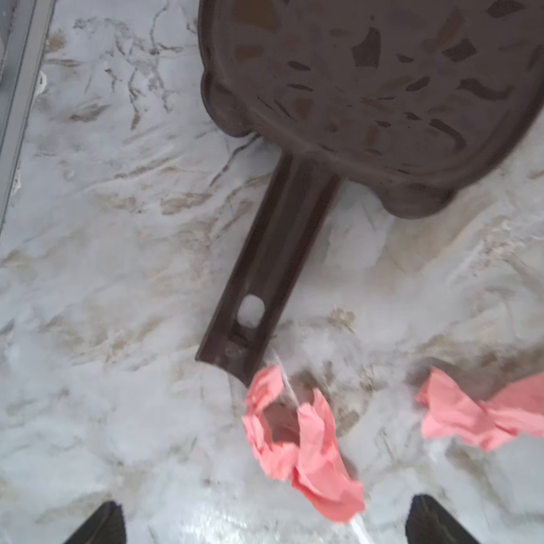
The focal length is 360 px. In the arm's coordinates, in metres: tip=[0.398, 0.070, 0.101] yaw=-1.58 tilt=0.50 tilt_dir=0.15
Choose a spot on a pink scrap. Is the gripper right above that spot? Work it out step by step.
Pink scrap: at (300, 450)
Where the gripper would land: (275, 438)
Error right in the picture ≈ 0.012 m
Error up in the picture ≈ -0.005 m
Picture right, in the arm's axes = (cos(yaw), sin(yaw)) = (cos(-1.58), sin(-1.58)) = (-0.009, -1.000)
Picture up, in the arm's axes = (-sin(yaw), cos(yaw)) = (1.000, -0.009)
Move = error right · picture right + error up · picture up = 0.012 · (-0.009, -1.000) + (-0.005) · (1.000, -0.009) = (-0.005, -0.012) m
Goal = tip + move = (0.398, 0.070) + (-0.005, -0.012) = (0.393, 0.058) m
Length of the move = √((-0.005)² + (-0.012)²) = 0.013 m
Lined up (within 0.02 m)? 0.013 < 0.02, so yes
